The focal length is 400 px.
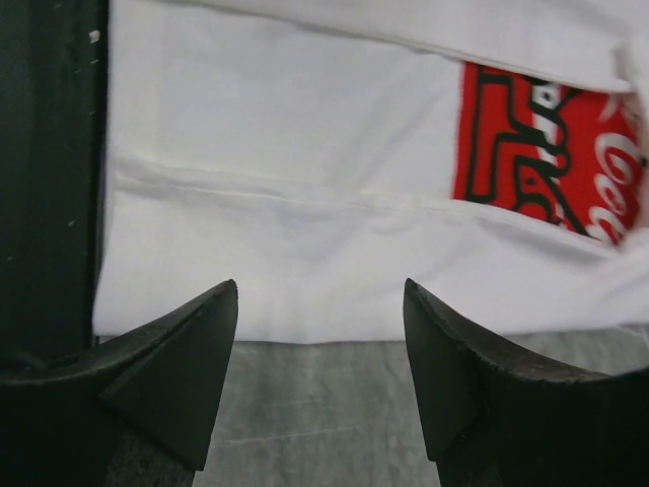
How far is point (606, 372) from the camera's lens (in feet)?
1.090

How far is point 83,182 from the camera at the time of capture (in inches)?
8.82

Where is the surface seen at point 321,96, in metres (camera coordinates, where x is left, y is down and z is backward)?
(0.007, -0.091, -0.250)

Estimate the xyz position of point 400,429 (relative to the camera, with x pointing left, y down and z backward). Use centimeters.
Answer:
(-4.8, 13.5, -28.4)

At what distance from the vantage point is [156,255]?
0.232 metres

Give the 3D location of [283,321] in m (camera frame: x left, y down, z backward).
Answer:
(0.031, 0.050, -0.249)

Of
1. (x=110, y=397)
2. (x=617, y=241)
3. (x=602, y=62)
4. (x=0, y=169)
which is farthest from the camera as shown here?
(x=617, y=241)

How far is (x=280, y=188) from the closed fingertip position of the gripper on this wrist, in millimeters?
113

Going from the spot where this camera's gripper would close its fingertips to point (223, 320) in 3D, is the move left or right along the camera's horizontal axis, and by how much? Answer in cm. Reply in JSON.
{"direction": "left", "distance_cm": 3.0}

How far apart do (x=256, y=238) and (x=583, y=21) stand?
278mm

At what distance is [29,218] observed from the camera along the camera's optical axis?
0.218 meters

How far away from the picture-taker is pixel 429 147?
26.9 cm

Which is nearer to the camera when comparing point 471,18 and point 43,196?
point 43,196

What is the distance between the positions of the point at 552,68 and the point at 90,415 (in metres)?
0.330

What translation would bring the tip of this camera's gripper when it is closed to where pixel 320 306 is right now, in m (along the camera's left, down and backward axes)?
(0.002, 0.023, -0.106)

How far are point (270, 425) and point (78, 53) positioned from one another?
251 mm

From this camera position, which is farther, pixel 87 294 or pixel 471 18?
pixel 471 18

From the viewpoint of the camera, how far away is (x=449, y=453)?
89mm

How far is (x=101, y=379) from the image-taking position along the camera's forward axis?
0.064 meters

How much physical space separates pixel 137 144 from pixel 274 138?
0.259 feet

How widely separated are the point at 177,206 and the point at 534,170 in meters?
0.247

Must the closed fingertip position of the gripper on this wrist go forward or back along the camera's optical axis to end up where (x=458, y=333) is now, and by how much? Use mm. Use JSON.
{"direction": "back", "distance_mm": 55}

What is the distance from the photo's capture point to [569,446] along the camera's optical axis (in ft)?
0.162

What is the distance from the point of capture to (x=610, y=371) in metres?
0.324

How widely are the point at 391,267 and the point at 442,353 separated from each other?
172 mm

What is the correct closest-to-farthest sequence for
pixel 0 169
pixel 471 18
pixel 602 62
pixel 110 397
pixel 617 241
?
1. pixel 110 397
2. pixel 0 169
3. pixel 471 18
4. pixel 602 62
5. pixel 617 241

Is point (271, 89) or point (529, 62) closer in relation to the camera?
point (271, 89)
